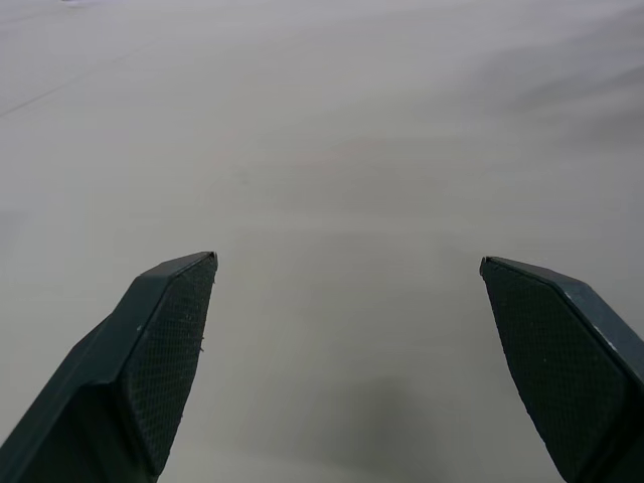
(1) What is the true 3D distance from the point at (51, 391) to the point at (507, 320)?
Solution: about 8.6cm
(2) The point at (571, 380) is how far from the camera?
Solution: about 6.7cm
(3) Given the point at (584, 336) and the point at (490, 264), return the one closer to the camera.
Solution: the point at (584, 336)
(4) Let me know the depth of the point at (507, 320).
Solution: about 8.8cm
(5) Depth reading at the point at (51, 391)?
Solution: about 5.5cm
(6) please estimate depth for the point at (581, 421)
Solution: about 6.4cm
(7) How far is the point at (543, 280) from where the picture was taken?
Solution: about 7.6cm
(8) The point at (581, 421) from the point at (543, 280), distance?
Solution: about 2.5cm
